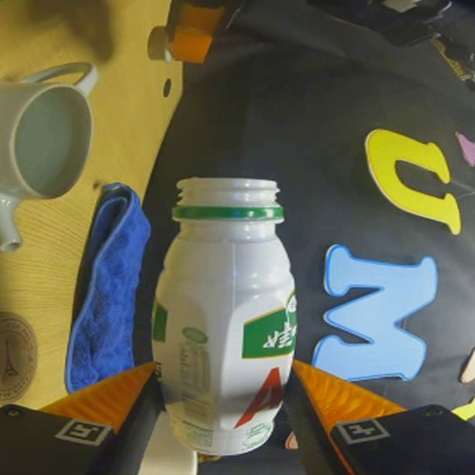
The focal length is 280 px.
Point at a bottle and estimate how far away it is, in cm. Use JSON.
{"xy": [225, 300], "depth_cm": 9.2}
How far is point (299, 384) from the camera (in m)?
0.115
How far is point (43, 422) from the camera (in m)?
0.066
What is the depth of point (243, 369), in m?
0.099
